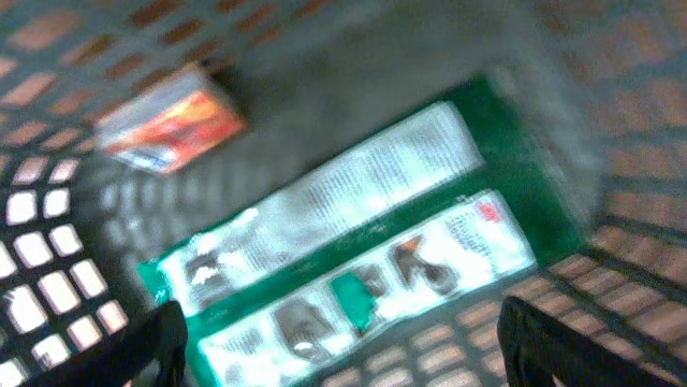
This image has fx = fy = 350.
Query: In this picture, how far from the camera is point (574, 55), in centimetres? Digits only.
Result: 21.2
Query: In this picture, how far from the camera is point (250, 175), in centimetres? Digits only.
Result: 25.8
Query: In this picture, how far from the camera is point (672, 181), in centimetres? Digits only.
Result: 19.2
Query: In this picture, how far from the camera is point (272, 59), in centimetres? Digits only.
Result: 24.4
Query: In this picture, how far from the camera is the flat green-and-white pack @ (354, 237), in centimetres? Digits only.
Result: 24.8
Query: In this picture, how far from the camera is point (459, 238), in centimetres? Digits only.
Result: 24.2
